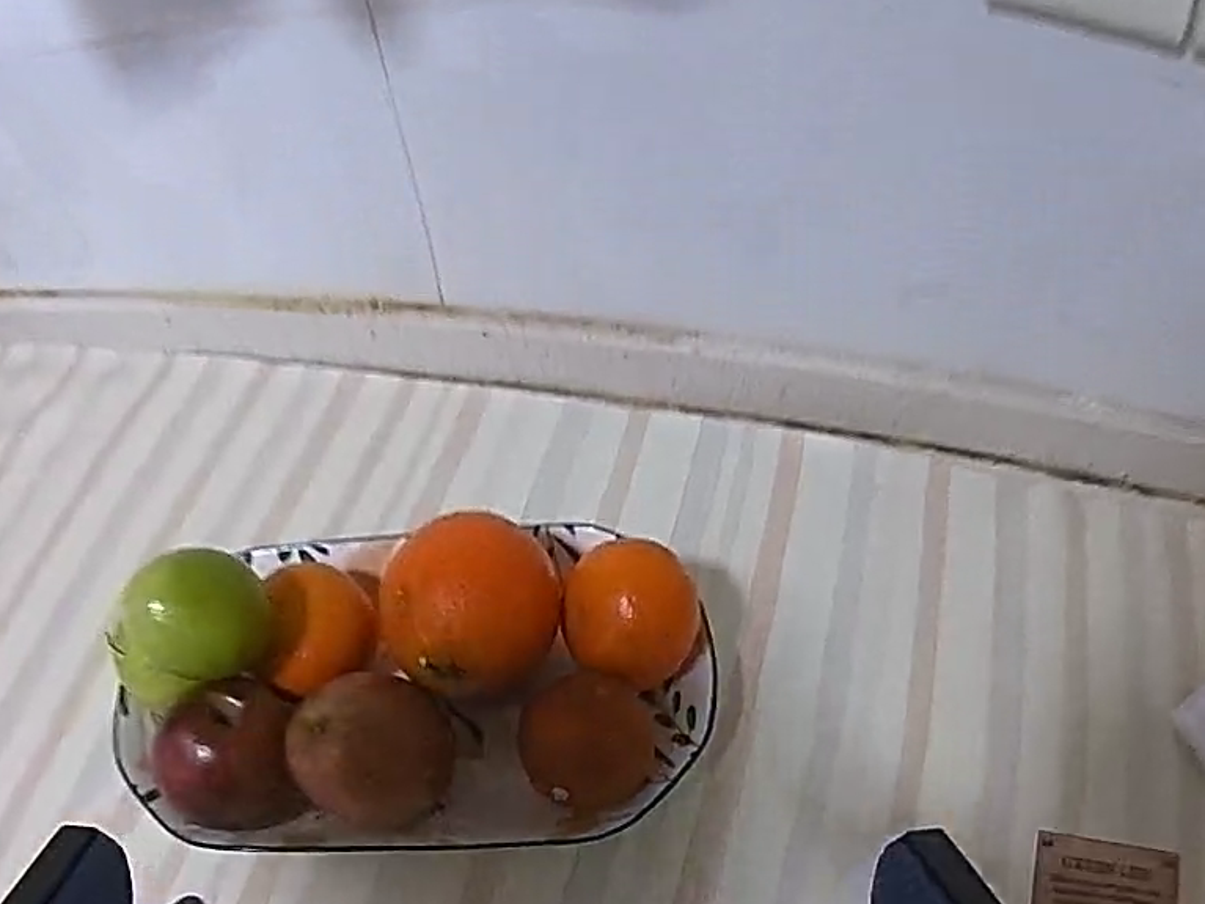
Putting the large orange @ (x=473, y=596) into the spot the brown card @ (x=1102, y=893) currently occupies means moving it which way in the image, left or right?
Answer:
Right
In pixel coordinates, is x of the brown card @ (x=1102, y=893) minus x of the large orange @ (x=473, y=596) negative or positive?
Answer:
Positive
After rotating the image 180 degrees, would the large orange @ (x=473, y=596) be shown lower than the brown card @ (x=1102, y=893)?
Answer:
Yes
